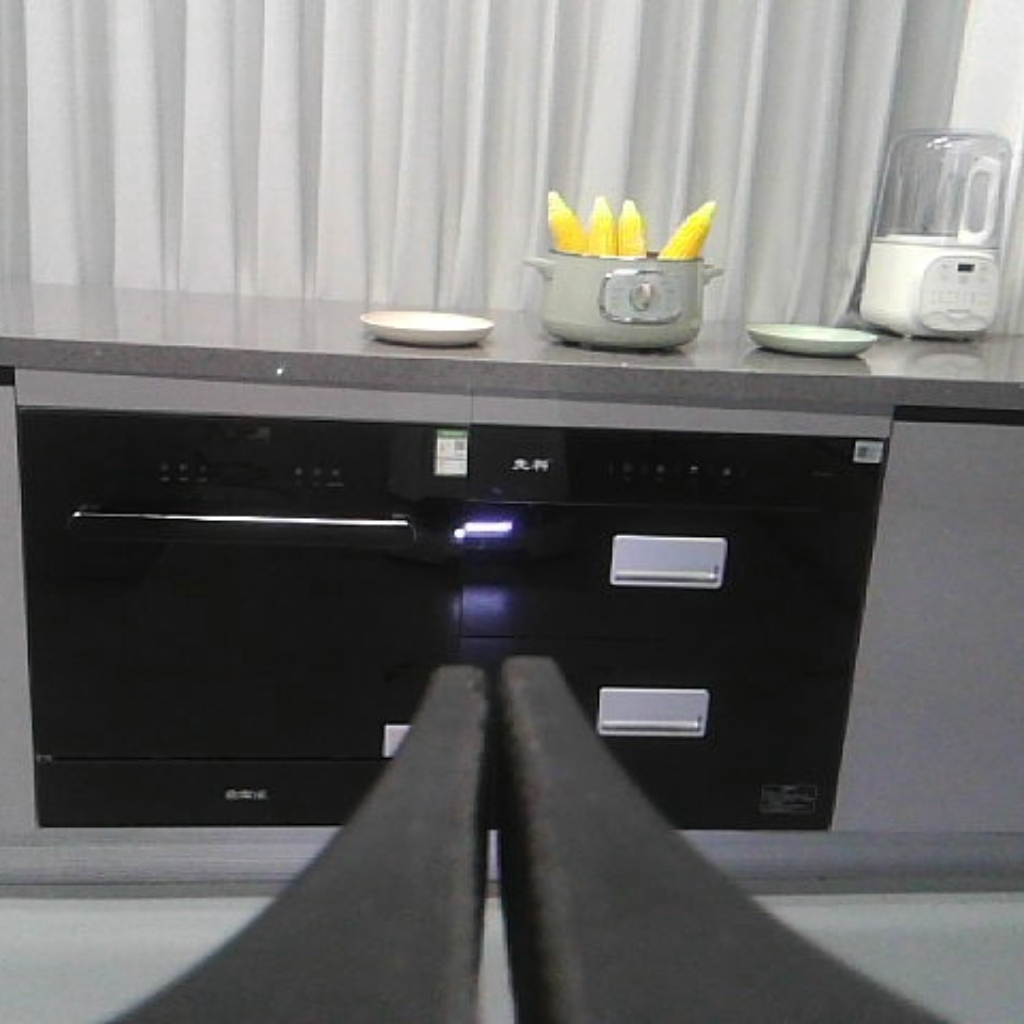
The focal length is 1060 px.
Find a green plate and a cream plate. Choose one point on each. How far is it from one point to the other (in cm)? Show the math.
Green plate: at (813, 338), depth ≈ 169.6 cm
Cream plate: at (427, 327), depth ≈ 154.5 cm
Difference in the image plane ≈ 60.8 cm
Depth difference = 169.6 - 154.5 = 15.1 cm
Total distance = sqrt(difference in the image plane^2 + depth difference^2) = sqrt(60.8^2 + 15.1^2) = 62.6 cm
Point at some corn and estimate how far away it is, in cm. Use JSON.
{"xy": [626, 225], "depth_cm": 165.1}
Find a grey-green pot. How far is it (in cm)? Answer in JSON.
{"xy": [621, 301], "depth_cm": 147.6}
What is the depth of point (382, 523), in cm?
143.2
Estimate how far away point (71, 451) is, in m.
1.37
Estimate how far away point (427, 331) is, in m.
1.45
